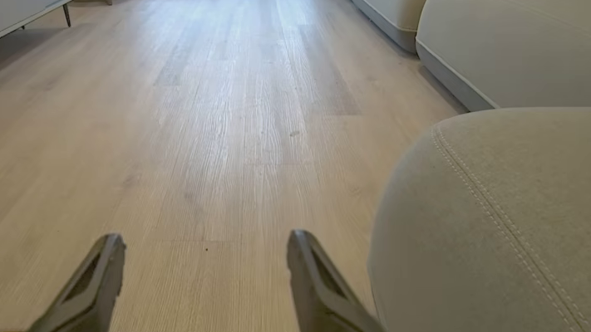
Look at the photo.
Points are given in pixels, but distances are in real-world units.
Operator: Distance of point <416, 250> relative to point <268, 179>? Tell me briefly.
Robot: Close to 606 mm.
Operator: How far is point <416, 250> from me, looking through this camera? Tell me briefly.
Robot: That's 452 mm.
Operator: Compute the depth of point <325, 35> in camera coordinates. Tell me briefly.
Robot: 2164 mm or so.
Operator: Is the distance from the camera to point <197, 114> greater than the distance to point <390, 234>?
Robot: Yes
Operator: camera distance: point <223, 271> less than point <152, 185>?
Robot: Yes
